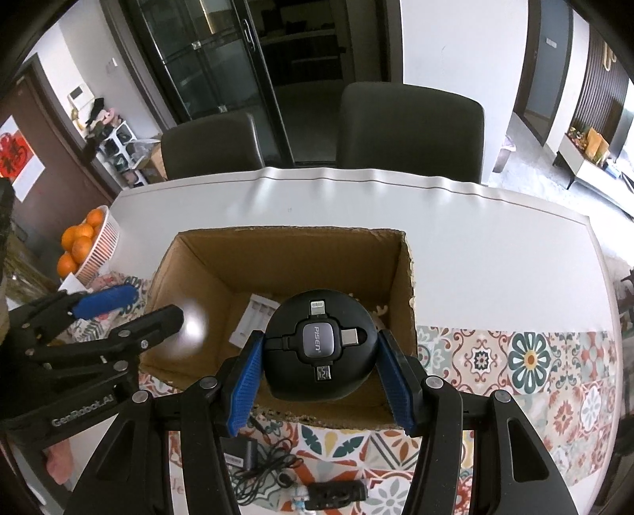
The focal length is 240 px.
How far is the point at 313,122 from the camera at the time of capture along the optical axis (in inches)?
74.73

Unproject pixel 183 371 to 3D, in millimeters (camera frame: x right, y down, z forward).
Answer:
(-158, 114, 234)

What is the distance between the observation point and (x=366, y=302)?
29.5 cm

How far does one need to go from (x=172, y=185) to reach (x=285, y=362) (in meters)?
0.661

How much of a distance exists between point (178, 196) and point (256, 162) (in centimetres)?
21.9

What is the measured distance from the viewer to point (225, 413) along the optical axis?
0.208 feet

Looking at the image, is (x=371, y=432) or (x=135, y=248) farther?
(x=135, y=248)

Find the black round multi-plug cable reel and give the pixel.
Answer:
(321, 352)

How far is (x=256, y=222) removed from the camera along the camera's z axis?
1.402 ft

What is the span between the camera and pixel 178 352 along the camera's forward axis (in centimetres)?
23.2

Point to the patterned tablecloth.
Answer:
(527,356)

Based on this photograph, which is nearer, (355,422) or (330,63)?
(355,422)

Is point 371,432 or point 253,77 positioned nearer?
point 371,432

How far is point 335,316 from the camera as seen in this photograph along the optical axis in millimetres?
108

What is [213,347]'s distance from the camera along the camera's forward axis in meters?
0.300

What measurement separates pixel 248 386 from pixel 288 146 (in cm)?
168.1

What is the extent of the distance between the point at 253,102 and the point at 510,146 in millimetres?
1745

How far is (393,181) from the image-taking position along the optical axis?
42.3 centimetres

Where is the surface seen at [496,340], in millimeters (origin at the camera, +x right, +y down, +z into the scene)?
(244, 94, 264)
